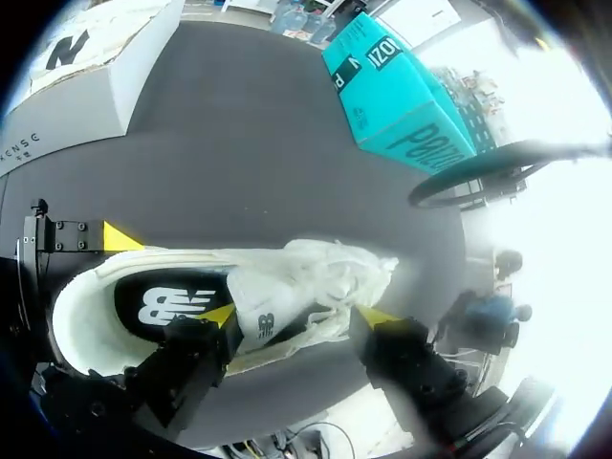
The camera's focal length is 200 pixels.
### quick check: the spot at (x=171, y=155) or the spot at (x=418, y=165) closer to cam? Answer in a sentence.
That would be the spot at (x=171, y=155).

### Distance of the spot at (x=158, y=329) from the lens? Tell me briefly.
0.108 m.

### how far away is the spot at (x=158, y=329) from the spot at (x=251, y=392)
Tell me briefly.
Roughly 0.132 m.

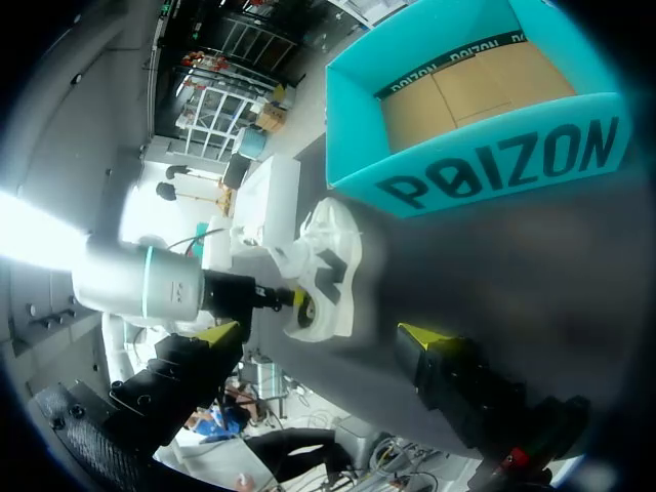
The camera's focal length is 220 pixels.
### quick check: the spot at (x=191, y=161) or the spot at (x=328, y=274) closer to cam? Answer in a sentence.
That would be the spot at (x=328, y=274).

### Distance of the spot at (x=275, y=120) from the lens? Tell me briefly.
2.818 m.

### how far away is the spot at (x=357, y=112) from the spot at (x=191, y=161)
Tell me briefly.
Roughly 5.253 m.

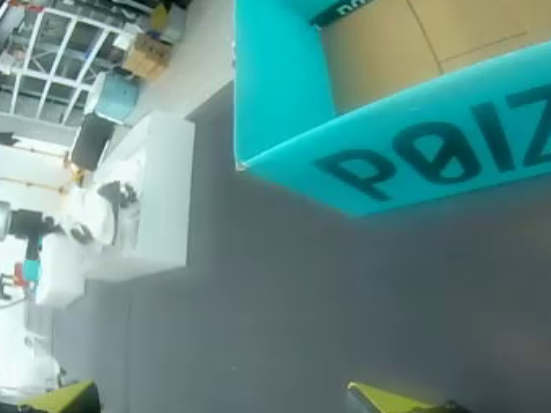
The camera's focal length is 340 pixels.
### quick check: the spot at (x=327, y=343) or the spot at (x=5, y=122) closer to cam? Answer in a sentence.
That would be the spot at (x=327, y=343).

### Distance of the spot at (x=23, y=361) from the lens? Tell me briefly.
2.989 m.

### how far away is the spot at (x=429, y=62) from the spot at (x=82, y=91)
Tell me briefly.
Roughly 4.981 m.

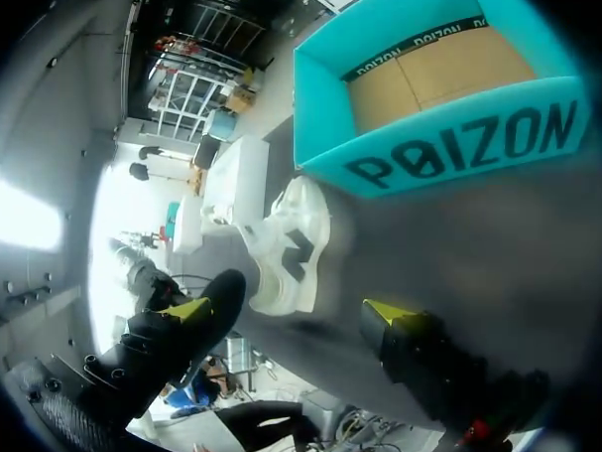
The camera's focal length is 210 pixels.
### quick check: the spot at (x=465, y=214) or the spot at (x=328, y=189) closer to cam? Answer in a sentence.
That would be the spot at (x=465, y=214).

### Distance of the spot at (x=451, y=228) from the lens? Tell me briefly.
0.230 m.

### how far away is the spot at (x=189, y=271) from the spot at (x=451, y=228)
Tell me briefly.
Roughly 1.609 m.

